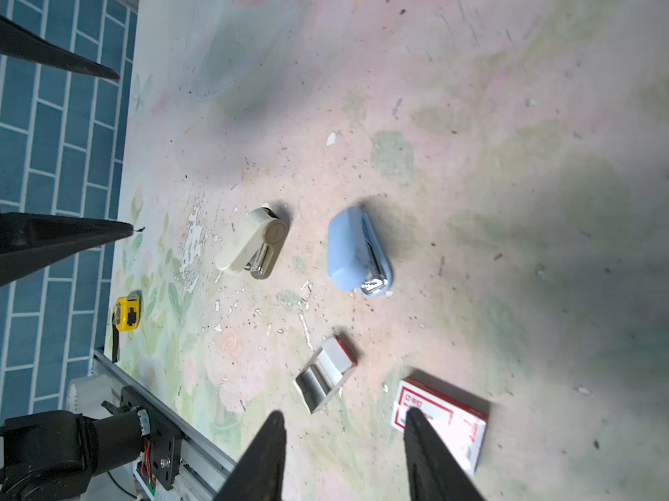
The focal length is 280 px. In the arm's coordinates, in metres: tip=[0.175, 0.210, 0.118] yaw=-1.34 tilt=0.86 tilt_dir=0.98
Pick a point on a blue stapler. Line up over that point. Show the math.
Blue stapler: pixel (357, 261)
Where the gripper would land: (444, 364)
Offset right in the picture ~ -0.037 m
Offset up in the picture ~ 0.060 m
Picture right, in the arm's axes = (cos(yaw), sin(yaw)) = (cos(-1.34), sin(-1.34)) = (0.229, -0.973)
Picture up, in the arm's axes = (-sin(yaw), cos(yaw)) = (0.973, 0.229)
Move = offset right * picture right + offset up * picture up = -0.037 * (0.229, -0.973) + 0.060 * (0.973, 0.229) = (0.050, 0.050) m
New position = tip + move = (0.175, 0.210) + (0.050, 0.050) = (0.225, 0.260) m
Distance to move = sqrt(0.050**2 + 0.050**2) = 0.071 m
Lined up before the move (within 0.02 m)? 0.071 >= 0.02, so no
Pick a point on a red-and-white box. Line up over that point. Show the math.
Red-and-white box: pixel (458, 421)
Where the gripper would land: (444, 364)
Offset right in the picture ~ 0.009 m
Offset up in the picture ~ -0.026 m
Picture right, in the arm's axes = (cos(yaw), sin(yaw)) = (cos(-1.34), sin(-1.34)) = (0.229, -0.973)
Picture up, in the arm's axes = (-sin(yaw), cos(yaw)) = (0.973, 0.229)
Move = offset right * picture right + offset up * picture up = 0.009 * (0.229, -0.973) + (-0.026) * (0.973, 0.229) = (-0.023, -0.015) m
New position = tip + move = (0.175, 0.210) + (-0.023, -0.015) = (0.152, 0.195) m
Distance to move = sqrt((-0.023)**2 + (-0.015)**2) = 0.027 m
Lined up before the move (within 0.02 m)? 0.027 >= 0.02, so no
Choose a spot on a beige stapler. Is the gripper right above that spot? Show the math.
Beige stapler: pixel (251, 251)
Where the gripper would land: (444, 364)
Offset right in the picture ~ -0.158 m
Offset up in the picture ~ 0.080 m
Picture right, in the arm's axes = (cos(yaw), sin(yaw)) = (cos(-1.34), sin(-1.34)) = (0.229, -0.973)
Picture up, in the arm's axes = (-sin(yaw), cos(yaw)) = (0.973, 0.229)
Move = offset right * picture right + offset up * picture up = -0.158 * (0.229, -0.973) + 0.080 * (0.973, 0.229) = (0.042, 0.172) m
New position = tip + move = (0.175, 0.210) + (0.042, 0.172) = (0.217, 0.382) m
Distance to move = sqrt(0.042**2 + 0.172**2) = 0.177 m
Lined up (within 0.02 m)? 0.177 >= 0.02, so no
